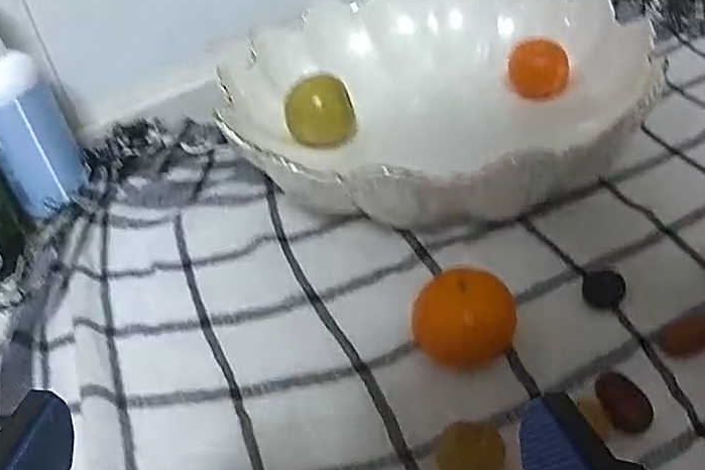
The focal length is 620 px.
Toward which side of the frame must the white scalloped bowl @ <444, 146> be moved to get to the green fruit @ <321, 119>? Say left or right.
left

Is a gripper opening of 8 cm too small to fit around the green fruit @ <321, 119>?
no

